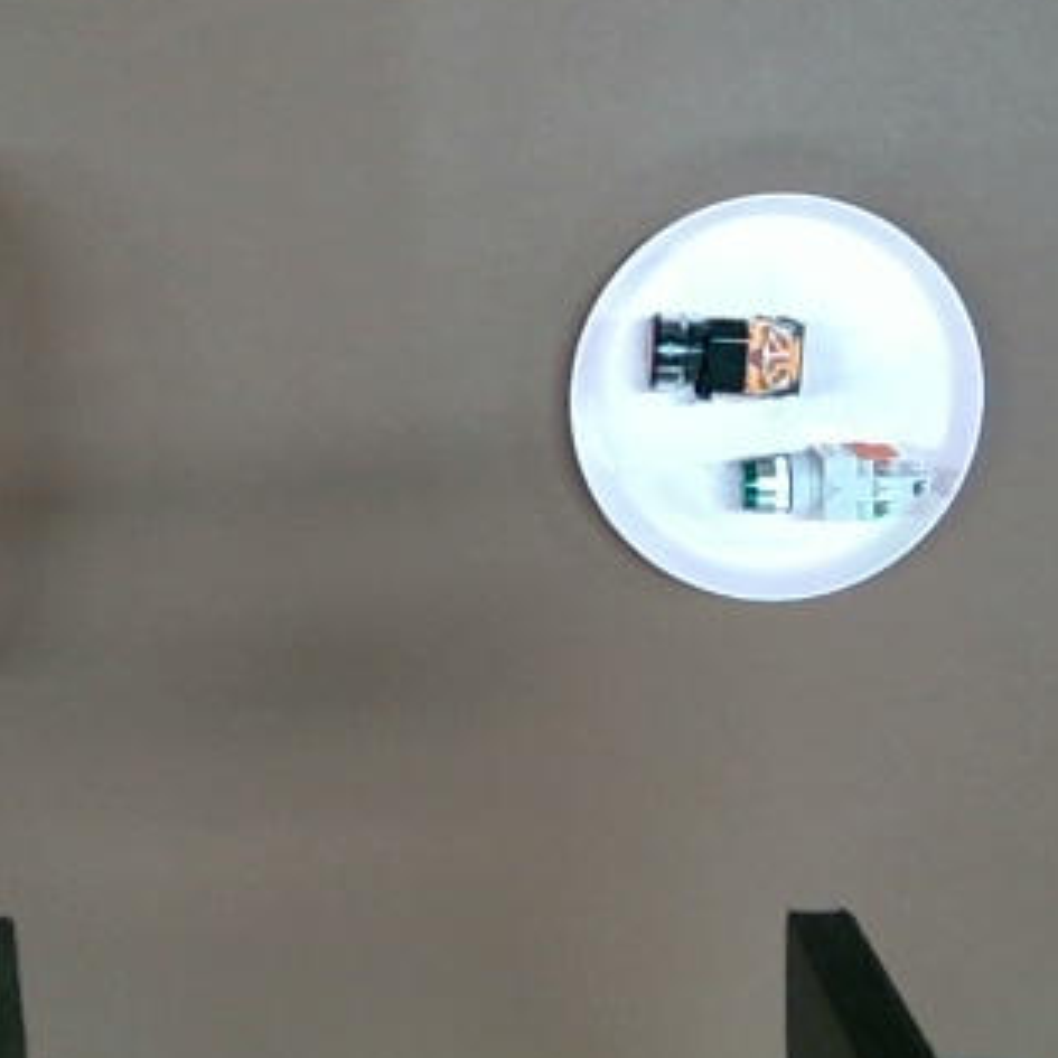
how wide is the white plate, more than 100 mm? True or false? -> True.
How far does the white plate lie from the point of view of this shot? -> 591 mm.
